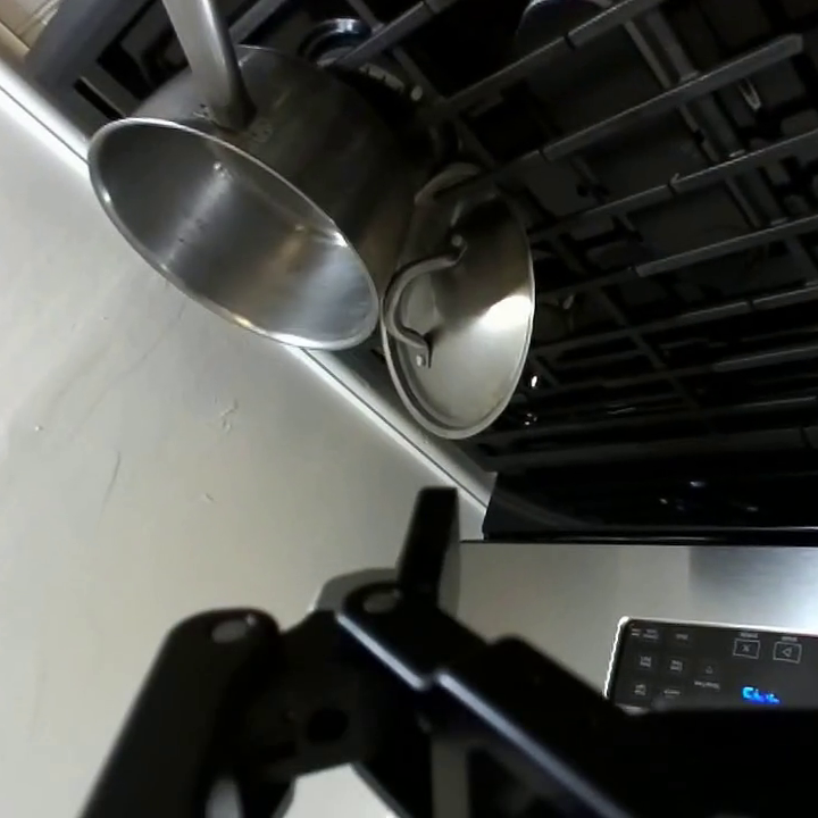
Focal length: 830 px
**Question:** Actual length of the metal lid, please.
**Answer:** 161 millimeters end to end.

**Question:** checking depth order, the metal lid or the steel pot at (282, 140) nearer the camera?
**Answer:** Should be the steel pot.

